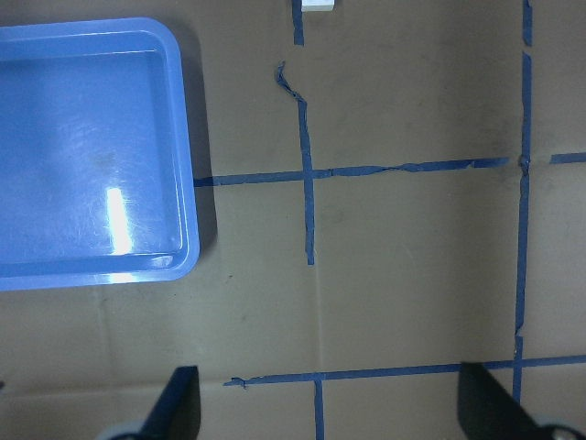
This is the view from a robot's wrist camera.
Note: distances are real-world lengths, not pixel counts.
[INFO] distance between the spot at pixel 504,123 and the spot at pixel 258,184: 0.27 metres
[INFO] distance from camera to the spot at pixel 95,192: 0.47 metres
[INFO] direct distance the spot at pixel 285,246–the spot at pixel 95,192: 0.22 metres
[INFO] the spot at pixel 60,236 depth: 0.47 metres
